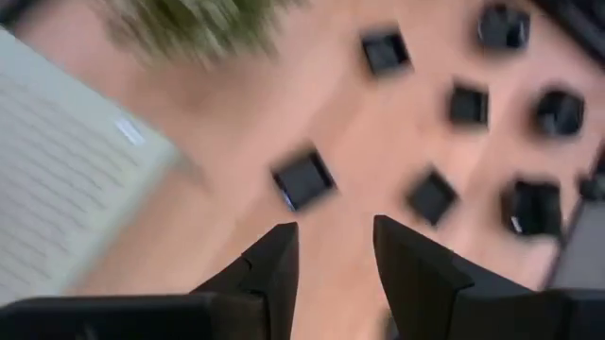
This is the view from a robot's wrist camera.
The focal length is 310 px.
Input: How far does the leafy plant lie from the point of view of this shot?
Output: 23 cm
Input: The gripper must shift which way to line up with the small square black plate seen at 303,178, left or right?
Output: left
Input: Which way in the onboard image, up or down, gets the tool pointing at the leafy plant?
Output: up
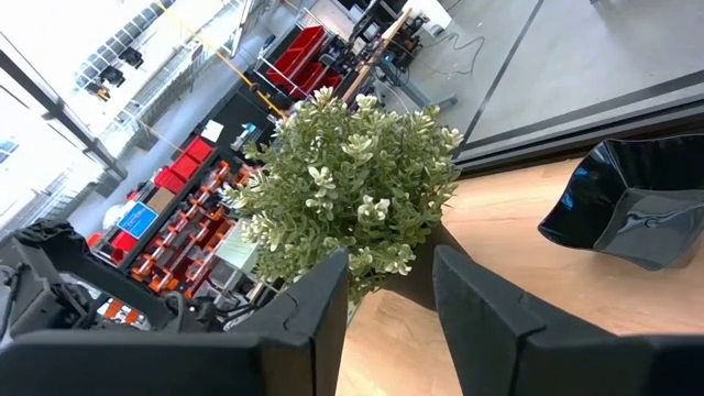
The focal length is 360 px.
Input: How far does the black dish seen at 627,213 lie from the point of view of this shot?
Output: 25 cm
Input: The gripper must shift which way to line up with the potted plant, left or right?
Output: left
